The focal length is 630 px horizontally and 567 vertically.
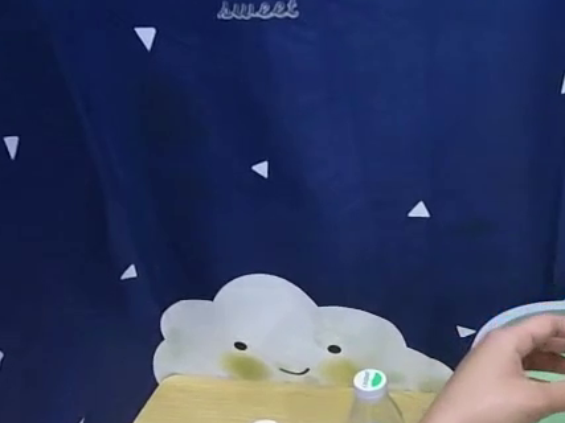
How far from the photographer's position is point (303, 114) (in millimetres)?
656

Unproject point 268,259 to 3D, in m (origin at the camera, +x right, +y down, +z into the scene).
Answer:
(-0.016, 0.065, 0.780)

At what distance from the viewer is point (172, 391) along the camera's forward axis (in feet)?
2.984

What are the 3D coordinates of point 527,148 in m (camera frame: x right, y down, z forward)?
(0.238, -0.069, 0.607)

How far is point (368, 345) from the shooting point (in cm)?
80.8

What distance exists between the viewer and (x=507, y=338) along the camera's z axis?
36.1 cm

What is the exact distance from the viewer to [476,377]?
0.341m

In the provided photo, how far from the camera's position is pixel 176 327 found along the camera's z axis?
898mm

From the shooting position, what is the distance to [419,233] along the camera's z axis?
27.43 inches

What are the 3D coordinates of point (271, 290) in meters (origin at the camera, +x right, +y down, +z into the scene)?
(-0.014, 0.112, 0.806)

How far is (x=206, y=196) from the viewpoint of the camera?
74.9 cm

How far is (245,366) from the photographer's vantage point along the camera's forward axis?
2.937 feet
